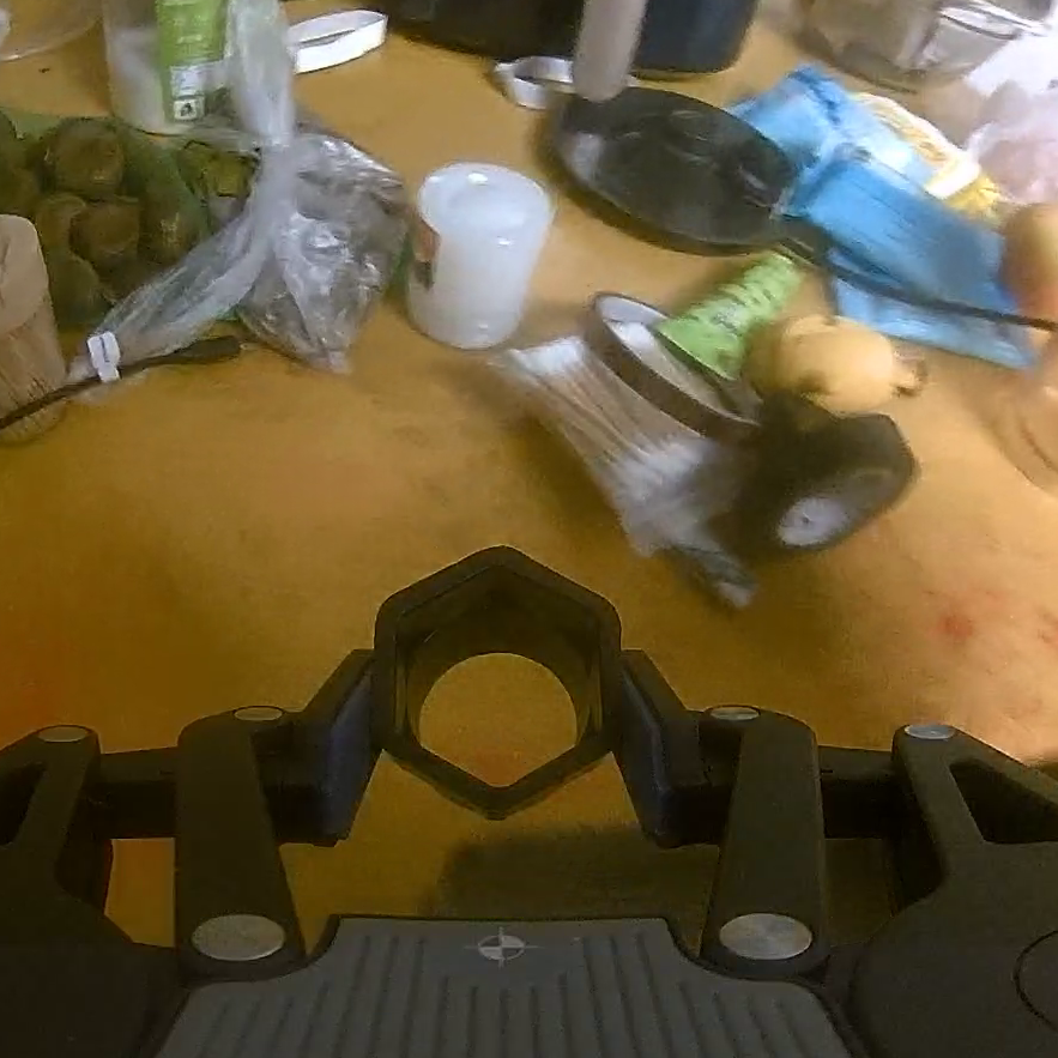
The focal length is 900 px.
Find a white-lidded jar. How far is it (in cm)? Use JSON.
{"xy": [483, 219], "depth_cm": 32.1}
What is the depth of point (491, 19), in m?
0.478
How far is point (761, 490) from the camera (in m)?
0.290
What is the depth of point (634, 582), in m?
0.309
